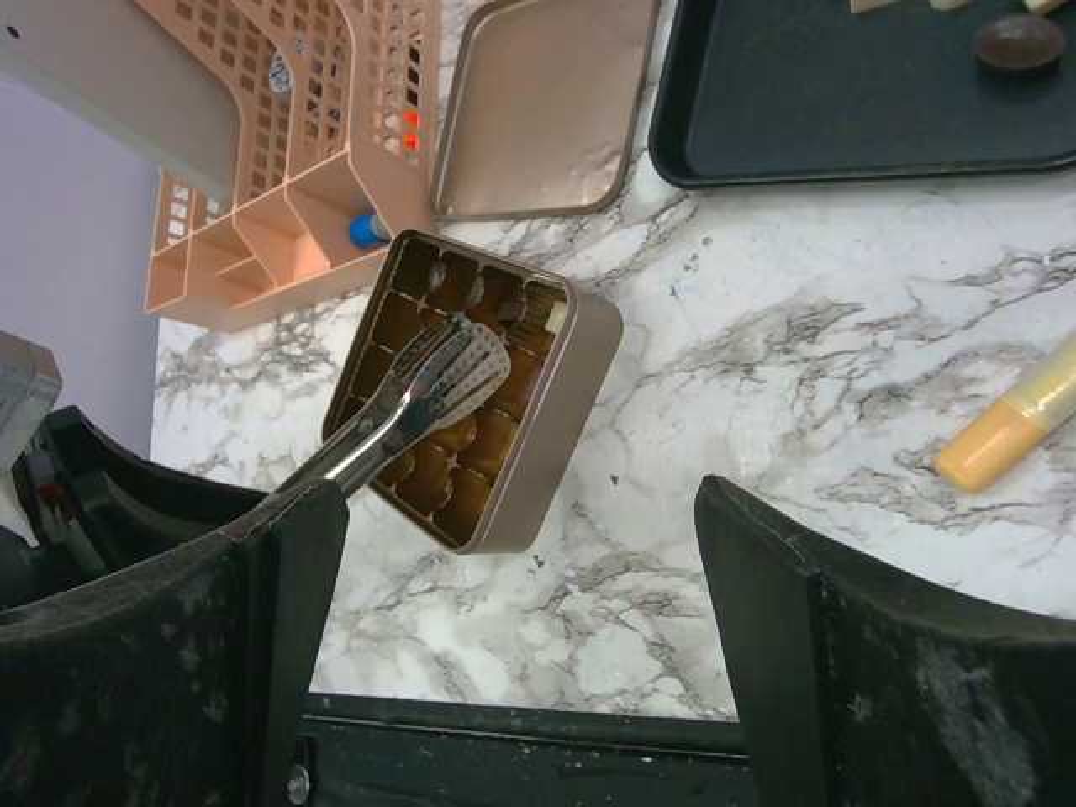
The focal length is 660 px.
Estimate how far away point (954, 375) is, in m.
0.313
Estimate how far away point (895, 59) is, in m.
0.351
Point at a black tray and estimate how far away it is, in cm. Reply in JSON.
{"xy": [782, 91], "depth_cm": 38.7}
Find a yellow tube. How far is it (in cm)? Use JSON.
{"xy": [1036, 404], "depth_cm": 27.9}
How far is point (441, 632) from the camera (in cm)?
48.3
